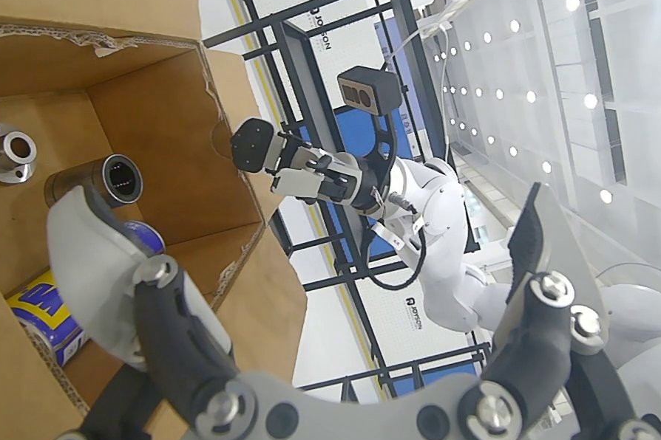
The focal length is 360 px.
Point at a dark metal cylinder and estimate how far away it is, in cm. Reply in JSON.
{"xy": [102, 173], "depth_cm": 31.7}
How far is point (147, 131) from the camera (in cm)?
41.7
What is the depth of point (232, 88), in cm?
46.5
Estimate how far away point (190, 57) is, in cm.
39.5
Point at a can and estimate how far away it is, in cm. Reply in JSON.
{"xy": [36, 305], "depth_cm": 24.2}
